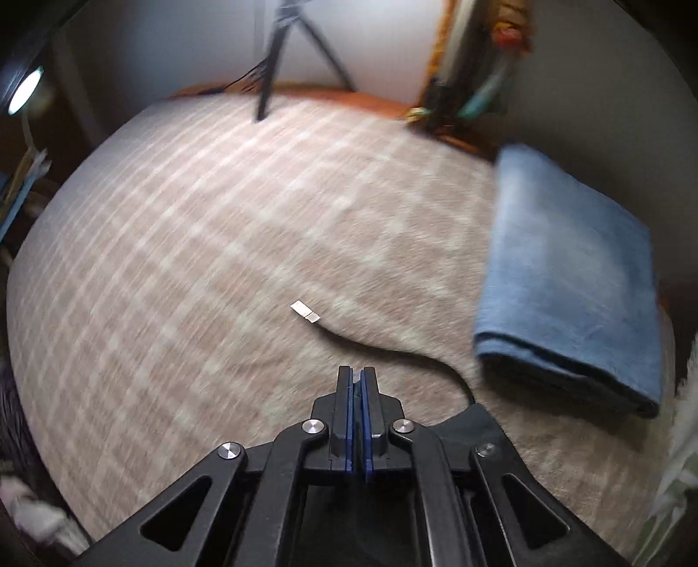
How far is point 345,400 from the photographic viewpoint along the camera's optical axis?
0.309 ft

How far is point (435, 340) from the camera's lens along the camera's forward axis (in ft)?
0.522

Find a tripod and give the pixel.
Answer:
[279,48]

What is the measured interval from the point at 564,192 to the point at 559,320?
148 millimetres

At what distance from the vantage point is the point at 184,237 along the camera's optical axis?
0.180 meters

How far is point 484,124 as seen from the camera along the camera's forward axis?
0.845 feet

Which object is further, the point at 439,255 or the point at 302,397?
the point at 439,255

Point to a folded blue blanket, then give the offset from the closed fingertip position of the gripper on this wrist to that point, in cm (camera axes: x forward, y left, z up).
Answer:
[576,279], offset (1.8, -16.6, 5.0)

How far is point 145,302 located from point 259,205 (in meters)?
0.117

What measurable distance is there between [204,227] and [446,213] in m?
0.194

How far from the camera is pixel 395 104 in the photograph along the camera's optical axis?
284mm

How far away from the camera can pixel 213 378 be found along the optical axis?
14.1 centimetres

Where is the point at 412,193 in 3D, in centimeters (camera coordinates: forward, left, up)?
(20.8, -5.1, 8.7)

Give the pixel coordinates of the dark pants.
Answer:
(475, 421)

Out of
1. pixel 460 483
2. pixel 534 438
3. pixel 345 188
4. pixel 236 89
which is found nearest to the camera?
pixel 460 483

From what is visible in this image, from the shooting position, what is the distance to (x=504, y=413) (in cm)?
14.1

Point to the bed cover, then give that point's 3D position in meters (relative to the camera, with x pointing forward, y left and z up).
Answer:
(218, 244), at (0.178, 0.097, 0.039)

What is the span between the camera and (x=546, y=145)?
9.69 inches

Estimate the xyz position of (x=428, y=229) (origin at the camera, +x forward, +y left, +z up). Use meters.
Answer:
(0.194, -0.059, 0.052)

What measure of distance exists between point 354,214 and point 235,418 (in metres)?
0.160

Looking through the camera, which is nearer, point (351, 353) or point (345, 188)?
point (351, 353)
